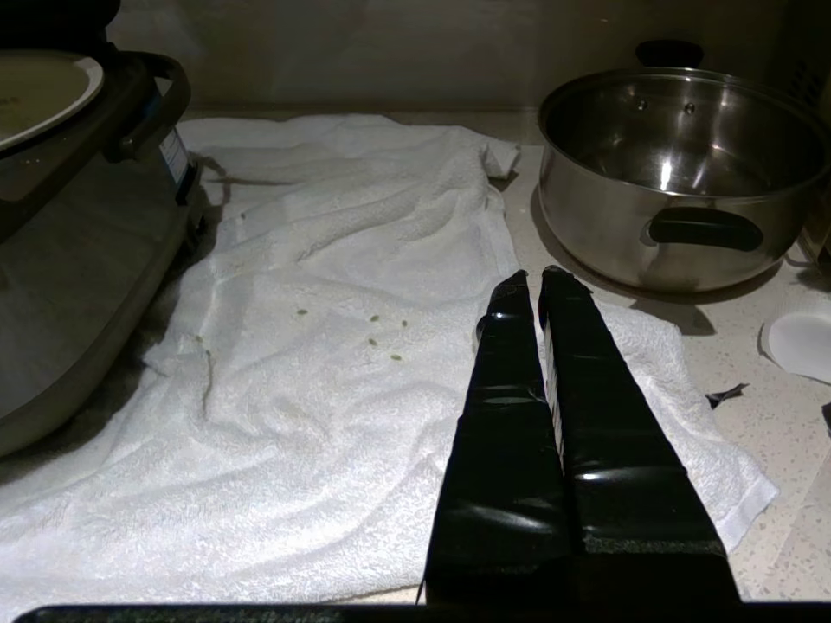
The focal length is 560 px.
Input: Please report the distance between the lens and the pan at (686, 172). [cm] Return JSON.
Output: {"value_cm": 58.3}
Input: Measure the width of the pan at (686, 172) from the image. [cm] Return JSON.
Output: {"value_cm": 22.5}
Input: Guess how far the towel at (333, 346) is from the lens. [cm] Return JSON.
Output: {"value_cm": 43.3}
